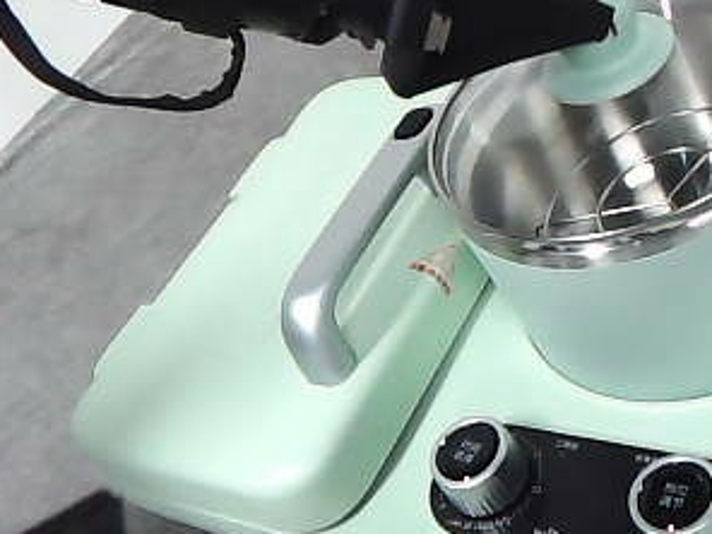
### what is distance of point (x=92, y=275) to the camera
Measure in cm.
78.4

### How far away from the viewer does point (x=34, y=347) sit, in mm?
756

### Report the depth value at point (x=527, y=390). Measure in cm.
44.0

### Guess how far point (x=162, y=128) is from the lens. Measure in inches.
35.2

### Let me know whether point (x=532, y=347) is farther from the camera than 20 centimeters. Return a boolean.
True

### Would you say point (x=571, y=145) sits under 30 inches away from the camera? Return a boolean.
True

